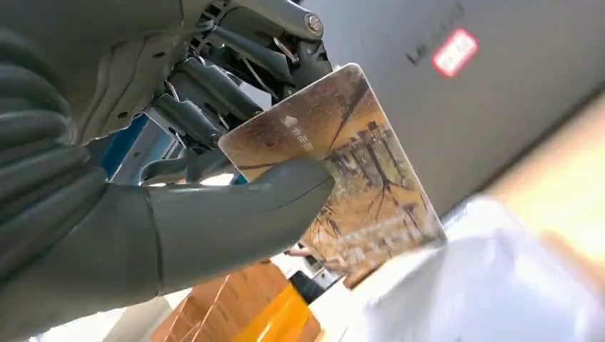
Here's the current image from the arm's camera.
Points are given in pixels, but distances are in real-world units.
- point-to-point distance pixel (556, 45)–pixel (451, 102): 9.6 centimetres
- distance from camera to pixel (561, 84): 27.7 centimetres
- pixel (451, 102) camera depth: 30.3 centimetres
- viewer distance to pixel (500, 92): 29.0 centimetres
- measured depth of pixel (468, 142): 30.6 centimetres
- camera range to pixel (556, 45): 27.2 centimetres
- Euclidean pixel (500, 92)–pixel (528, 69): 2.9 centimetres
- range to pixel (528, 69): 28.1 centimetres
